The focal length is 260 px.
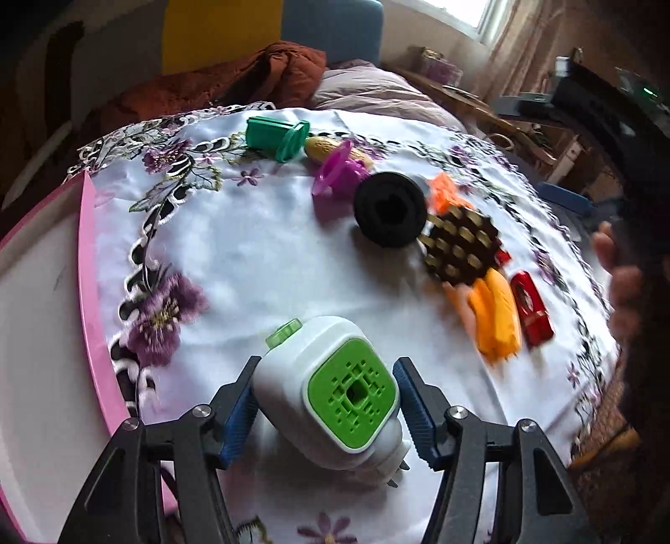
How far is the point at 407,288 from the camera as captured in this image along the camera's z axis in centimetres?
17.8

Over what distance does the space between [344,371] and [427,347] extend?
91mm

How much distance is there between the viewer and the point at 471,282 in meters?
0.168

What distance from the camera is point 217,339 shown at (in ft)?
0.429

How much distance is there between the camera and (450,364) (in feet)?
0.494

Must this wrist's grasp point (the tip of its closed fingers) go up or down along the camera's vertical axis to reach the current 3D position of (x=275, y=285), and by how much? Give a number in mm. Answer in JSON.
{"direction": "up", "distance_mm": 39}

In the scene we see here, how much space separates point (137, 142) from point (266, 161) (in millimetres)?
205

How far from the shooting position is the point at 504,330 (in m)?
0.147

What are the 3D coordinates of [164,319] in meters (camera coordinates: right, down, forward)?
(-0.097, 0.016, 0.129)

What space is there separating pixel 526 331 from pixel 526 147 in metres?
1.753

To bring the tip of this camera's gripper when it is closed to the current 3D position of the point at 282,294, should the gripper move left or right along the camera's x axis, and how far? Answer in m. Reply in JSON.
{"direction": "left", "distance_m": 0.028}

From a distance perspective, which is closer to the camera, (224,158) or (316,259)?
(316,259)

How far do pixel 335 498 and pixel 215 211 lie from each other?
0.205 m

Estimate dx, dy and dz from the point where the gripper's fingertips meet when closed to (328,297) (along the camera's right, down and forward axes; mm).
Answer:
(0, -32, 30)

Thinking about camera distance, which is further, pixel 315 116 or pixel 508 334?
pixel 315 116

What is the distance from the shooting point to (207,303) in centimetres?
14.0

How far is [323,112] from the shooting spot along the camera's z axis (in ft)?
1.065

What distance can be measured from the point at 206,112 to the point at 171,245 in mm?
279

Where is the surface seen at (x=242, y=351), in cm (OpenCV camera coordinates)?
(-4.7, 3.2, 13.1)

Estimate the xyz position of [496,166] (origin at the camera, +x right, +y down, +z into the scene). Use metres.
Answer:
(0.324, -0.245, 0.379)

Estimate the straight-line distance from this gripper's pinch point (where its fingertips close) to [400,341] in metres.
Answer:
0.050

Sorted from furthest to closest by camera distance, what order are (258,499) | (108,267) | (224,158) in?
(224,158), (108,267), (258,499)

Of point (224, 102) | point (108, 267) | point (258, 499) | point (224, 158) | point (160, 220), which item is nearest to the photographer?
point (258, 499)

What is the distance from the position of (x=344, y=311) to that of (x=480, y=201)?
263mm

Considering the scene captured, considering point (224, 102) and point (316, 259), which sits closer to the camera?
point (316, 259)

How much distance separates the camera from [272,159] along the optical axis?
0.758 feet

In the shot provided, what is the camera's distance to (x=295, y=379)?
7.6 cm
